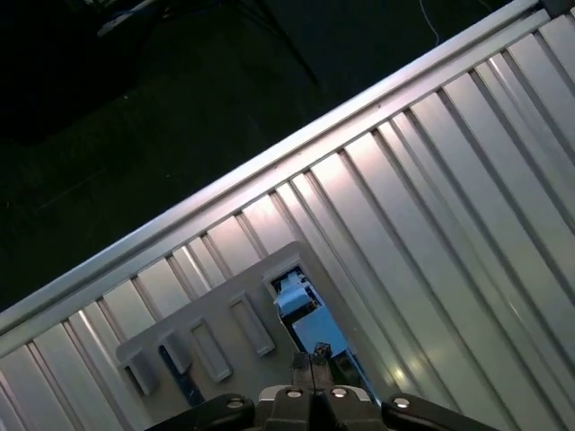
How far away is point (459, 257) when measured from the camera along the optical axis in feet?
1.15

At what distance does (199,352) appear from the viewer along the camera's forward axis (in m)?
0.33

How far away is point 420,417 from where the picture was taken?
0.10 metres

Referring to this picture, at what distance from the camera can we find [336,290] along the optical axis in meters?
0.35

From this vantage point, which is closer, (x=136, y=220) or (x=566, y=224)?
(x=566, y=224)

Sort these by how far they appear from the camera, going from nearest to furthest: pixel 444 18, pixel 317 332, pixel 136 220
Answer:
pixel 317 332
pixel 136 220
pixel 444 18

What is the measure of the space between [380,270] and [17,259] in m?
1.26

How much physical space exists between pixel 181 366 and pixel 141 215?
3.100ft

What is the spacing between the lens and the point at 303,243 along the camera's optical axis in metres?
0.35

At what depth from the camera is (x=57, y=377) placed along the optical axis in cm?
33.9

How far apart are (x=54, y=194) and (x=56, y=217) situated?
0.08 metres

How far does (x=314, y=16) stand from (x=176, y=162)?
693mm

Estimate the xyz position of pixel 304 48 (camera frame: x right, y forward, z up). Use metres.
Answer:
(0.061, 1.212, 0.590)

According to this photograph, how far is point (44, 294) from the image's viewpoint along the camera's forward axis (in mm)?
341

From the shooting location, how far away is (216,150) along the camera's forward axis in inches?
46.49

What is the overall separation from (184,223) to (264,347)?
14.1 centimetres

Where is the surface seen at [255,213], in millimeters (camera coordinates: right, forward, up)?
(-30, 350, 7)

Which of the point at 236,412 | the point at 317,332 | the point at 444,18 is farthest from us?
the point at 444,18

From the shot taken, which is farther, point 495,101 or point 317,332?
point 495,101

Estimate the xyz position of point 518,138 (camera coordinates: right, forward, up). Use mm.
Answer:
(235, 356, 83)

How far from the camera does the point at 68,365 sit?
0.34 metres

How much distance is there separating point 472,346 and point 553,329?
0.273 ft

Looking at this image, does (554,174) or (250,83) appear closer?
(554,174)
